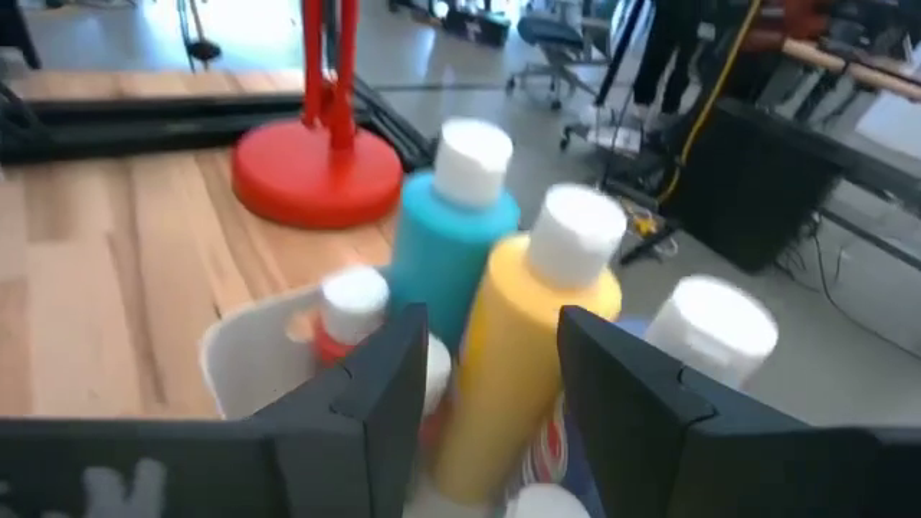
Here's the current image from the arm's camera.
> Please report the offset of the small blue bottle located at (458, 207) from the fingertips as a signed x, y, z triple in cm along the camera axes x right, y down, z forward.
(-1.0, -3.9, 6.9)
